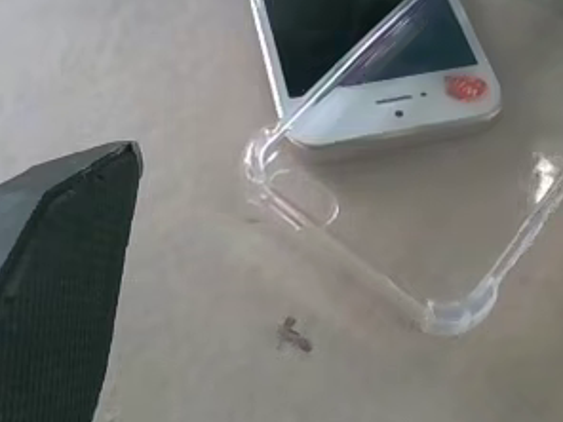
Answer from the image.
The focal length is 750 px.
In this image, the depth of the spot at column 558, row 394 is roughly 16.2cm.
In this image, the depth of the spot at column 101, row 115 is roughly 20.7cm.
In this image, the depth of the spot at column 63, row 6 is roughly 23.1cm.
